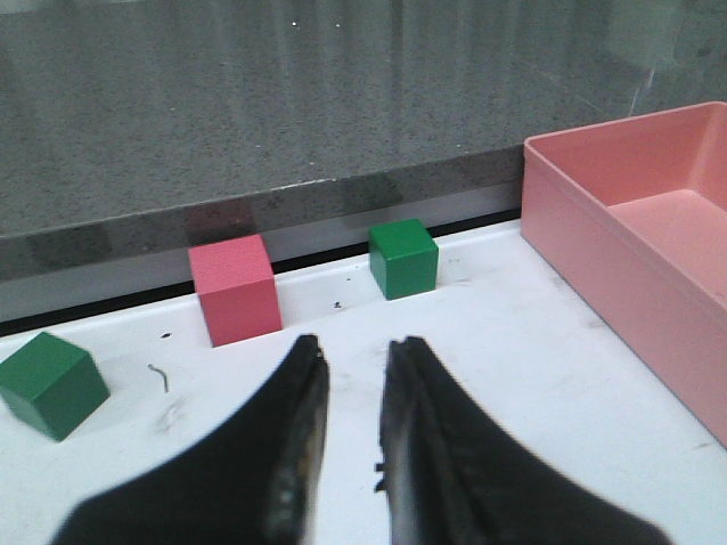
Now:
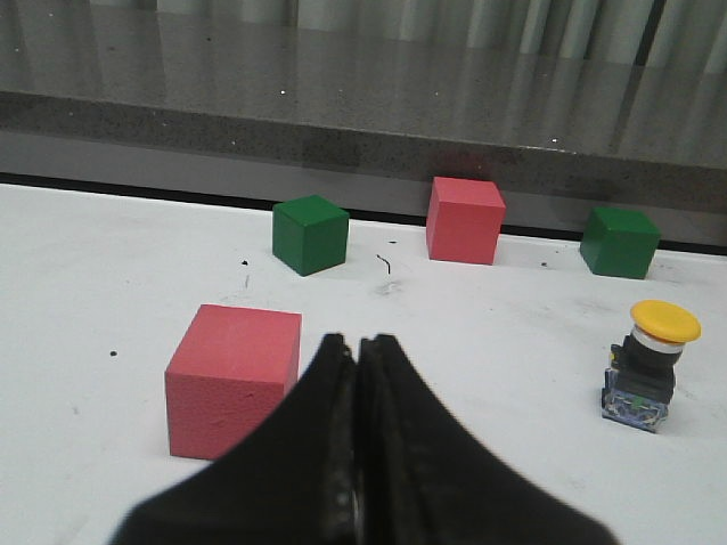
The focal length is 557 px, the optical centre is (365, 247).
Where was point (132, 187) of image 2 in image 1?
out of view
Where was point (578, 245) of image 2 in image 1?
[368, 261]
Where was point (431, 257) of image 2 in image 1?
[213, 343]
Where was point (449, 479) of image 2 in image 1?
on the gripper
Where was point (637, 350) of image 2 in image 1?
hidden
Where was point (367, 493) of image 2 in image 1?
on the gripper
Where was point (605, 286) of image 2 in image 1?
[399, 315]
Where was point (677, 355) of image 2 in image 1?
hidden
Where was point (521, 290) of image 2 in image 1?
hidden
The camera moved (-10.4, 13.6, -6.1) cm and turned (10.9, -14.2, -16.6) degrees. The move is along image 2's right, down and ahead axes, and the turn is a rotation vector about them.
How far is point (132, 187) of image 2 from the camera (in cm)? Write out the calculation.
Same point in image 1: out of view, so can't triangulate
Depth by eye ≈ 58.4 cm
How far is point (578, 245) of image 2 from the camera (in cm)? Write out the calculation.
Same point in image 1: (368, 261)
Lens distortion: small
With the camera's turn undone = (368, 261) rotated by (-10.9, 14.2, 16.6) degrees = (489, 391)
Disparity in y = 391 − 245 = 146 px
Pixels from centre = 391 − 247 = 144 px
Depth = (focal length × move down − pixels from centre × move ahead) / disparity = (557 × 13.6 − 144 × (-6.1)) / 146 = (7575.2 − (-878.4)) / 146 = 8453.6 / 146 = 57.9 cm
